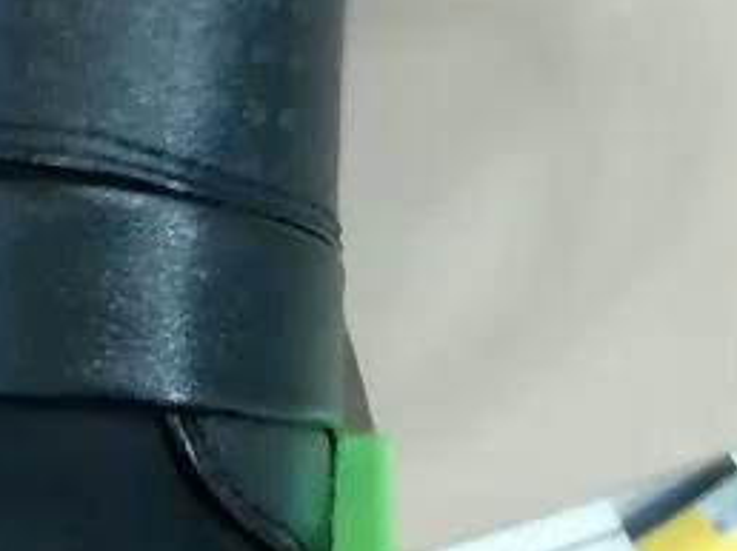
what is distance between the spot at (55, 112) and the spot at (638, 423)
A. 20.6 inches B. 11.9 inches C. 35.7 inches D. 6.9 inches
B
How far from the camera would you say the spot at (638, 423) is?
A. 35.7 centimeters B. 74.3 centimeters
A
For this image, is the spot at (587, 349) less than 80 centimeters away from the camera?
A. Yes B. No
A
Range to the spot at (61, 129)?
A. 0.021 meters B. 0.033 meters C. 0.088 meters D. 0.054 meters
C
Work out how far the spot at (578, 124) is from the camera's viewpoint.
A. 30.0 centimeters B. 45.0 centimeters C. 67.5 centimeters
A
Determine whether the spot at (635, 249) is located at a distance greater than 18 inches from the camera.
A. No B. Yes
A
